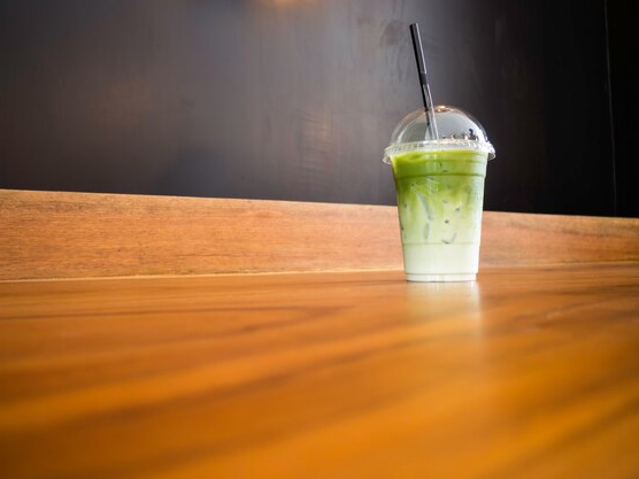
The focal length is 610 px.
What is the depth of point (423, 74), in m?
0.788
